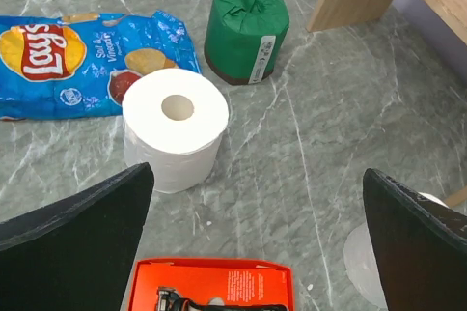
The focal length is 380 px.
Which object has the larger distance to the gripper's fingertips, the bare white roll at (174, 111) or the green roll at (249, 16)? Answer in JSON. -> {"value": "green roll"}
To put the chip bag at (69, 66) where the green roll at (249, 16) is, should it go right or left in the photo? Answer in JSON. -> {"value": "right"}
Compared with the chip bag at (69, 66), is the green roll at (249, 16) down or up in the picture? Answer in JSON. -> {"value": "up"}
